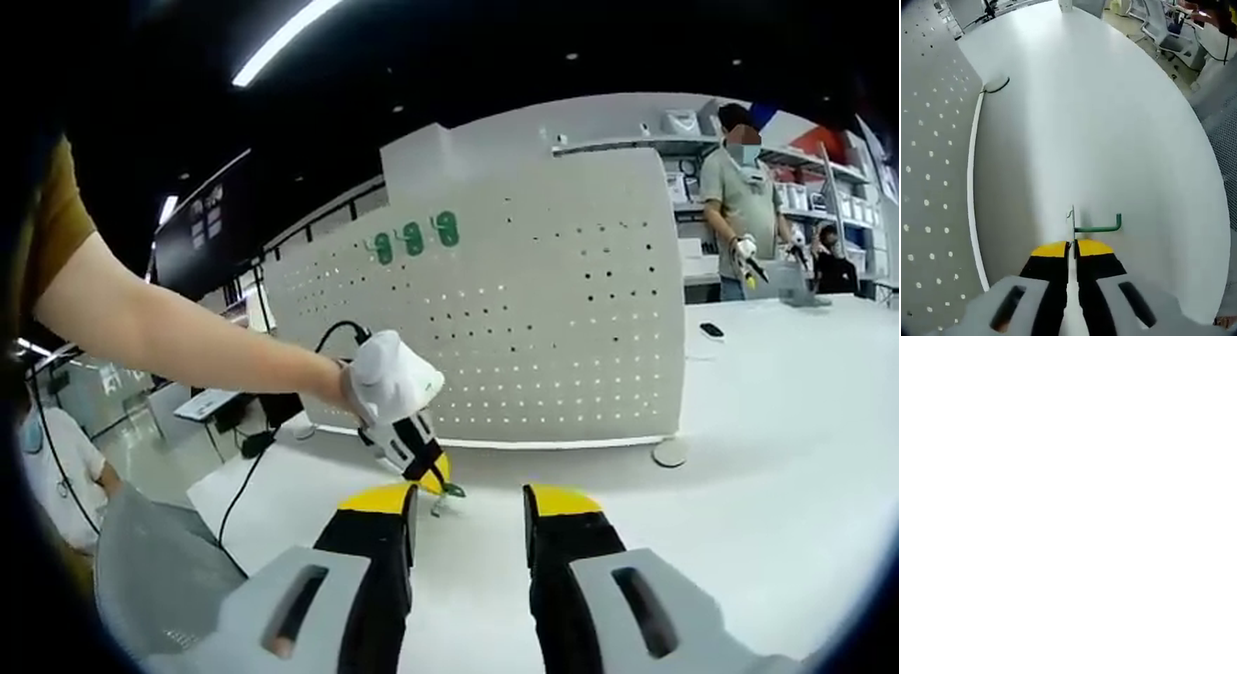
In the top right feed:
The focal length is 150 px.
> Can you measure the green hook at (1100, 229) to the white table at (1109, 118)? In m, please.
0.130 metres
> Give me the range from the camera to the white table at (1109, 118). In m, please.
0.175 metres
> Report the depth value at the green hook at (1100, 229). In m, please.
0.132 metres
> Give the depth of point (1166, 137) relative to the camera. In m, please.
0.159 metres
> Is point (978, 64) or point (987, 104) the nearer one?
point (987, 104)
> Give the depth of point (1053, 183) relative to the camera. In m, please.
0.158 metres
